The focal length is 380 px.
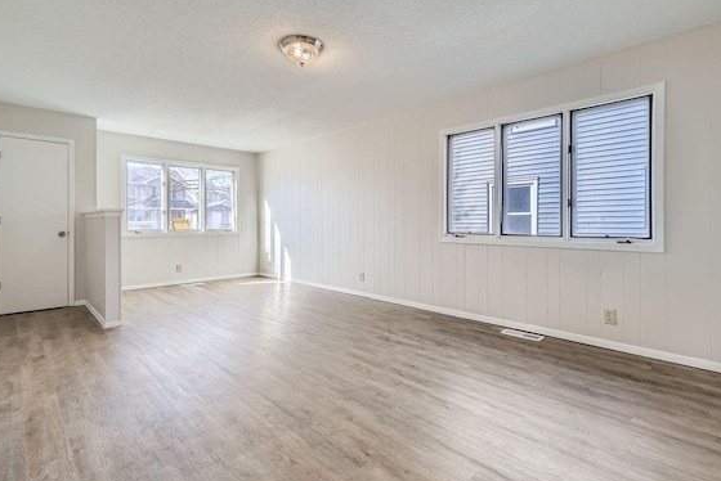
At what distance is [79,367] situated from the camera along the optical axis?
2.76 metres

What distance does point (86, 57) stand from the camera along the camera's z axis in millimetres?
3143

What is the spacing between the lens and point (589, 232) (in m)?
3.38

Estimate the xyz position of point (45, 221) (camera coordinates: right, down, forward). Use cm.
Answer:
(-390, -23, 462)

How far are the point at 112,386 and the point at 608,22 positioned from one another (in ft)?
13.7

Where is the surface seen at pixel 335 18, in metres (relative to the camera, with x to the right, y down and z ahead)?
(-0.17, -1.52, 2.59)

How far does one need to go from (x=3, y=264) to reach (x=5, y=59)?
244cm

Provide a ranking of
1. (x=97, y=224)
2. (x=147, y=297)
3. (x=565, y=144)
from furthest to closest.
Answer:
1. (x=147, y=297)
2. (x=97, y=224)
3. (x=565, y=144)

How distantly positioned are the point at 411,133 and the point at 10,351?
4517 millimetres

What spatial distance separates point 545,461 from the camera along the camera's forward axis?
1726 millimetres

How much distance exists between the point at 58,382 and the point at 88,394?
0.36m

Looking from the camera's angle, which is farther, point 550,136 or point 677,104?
point 550,136

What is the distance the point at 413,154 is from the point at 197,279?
14.7ft

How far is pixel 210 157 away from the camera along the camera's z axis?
22.6 ft

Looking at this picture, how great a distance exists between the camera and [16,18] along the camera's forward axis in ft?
8.38

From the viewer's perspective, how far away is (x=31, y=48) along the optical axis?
299 centimetres

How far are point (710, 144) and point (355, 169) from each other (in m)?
3.78

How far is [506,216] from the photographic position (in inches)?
155

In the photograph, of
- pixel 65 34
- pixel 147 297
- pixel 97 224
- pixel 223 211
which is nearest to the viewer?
pixel 65 34

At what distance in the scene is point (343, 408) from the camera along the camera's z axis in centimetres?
219

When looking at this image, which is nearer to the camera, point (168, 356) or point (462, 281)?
point (168, 356)

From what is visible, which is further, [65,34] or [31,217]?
[31,217]

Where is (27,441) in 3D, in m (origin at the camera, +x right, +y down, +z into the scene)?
(-1.62, 0.98, 1.82)
